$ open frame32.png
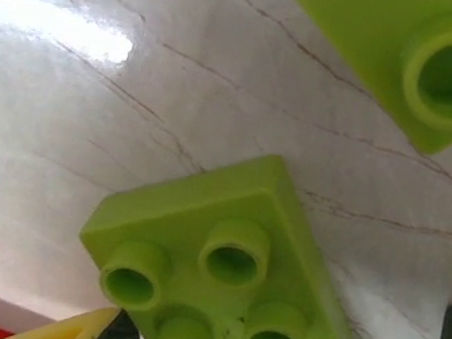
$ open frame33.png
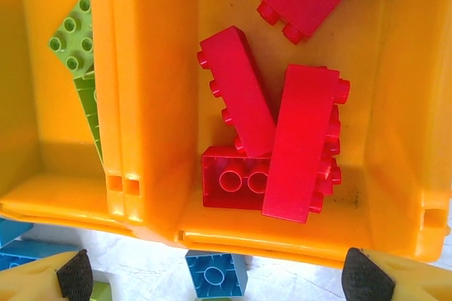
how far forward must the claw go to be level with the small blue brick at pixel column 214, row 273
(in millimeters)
83

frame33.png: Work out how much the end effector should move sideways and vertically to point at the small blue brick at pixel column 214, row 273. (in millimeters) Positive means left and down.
(0, 95)

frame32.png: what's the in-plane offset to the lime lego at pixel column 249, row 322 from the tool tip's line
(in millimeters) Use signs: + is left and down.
(6, -16)

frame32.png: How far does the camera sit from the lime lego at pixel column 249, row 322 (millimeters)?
74

